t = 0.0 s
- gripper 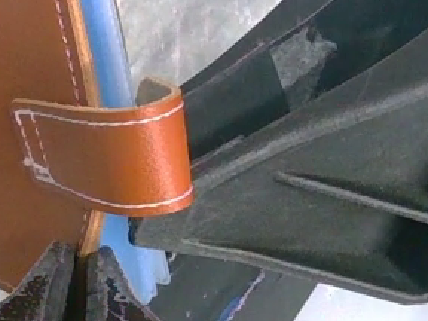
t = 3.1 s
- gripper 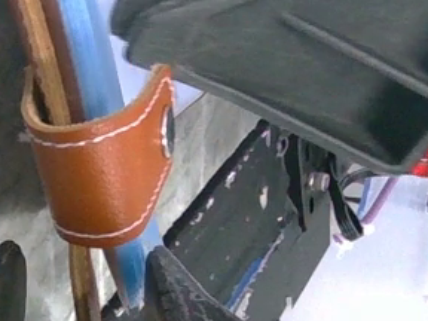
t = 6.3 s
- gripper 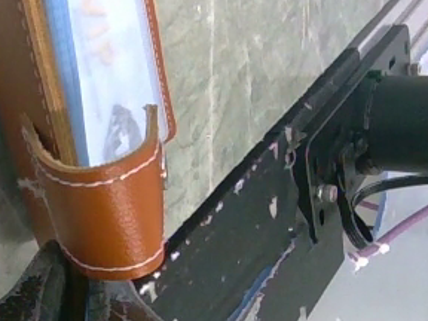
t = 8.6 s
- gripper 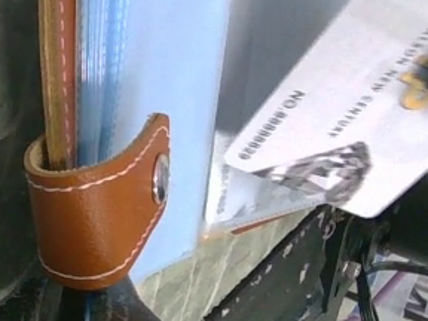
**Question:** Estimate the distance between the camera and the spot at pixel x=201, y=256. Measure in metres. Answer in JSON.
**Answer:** {"answer_m": 0.235}

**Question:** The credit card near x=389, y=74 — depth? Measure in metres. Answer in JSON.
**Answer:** {"answer_m": 0.165}

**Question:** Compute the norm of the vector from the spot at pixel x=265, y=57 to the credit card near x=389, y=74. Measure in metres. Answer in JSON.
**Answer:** {"answer_m": 0.036}

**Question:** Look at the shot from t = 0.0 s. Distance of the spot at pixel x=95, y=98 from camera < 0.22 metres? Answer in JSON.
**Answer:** {"answer": true}

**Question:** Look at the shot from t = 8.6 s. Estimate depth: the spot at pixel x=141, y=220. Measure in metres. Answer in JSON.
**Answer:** {"answer_m": 0.114}

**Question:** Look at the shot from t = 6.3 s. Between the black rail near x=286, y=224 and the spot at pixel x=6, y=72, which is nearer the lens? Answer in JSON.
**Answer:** {"answer": "spot at pixel x=6, y=72"}

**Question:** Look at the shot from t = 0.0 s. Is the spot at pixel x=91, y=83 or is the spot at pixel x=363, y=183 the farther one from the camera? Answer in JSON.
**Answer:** {"answer": "spot at pixel x=363, y=183"}

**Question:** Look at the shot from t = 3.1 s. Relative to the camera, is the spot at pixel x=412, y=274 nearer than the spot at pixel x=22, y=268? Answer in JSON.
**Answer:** {"answer": false}

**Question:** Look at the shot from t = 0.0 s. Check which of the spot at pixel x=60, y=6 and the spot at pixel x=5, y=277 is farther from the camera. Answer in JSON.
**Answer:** {"answer": "spot at pixel x=5, y=277"}

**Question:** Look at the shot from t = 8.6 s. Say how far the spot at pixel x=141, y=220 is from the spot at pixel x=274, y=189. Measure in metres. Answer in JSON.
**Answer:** {"answer_m": 0.106}

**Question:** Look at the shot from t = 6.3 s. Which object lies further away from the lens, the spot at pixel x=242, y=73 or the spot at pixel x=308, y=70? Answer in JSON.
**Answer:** {"answer": "spot at pixel x=308, y=70"}

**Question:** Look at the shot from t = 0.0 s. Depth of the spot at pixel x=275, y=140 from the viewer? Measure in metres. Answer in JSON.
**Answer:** {"answer_m": 0.147}

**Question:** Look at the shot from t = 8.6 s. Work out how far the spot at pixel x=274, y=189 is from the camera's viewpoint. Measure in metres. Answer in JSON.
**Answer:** {"answer_m": 0.215}

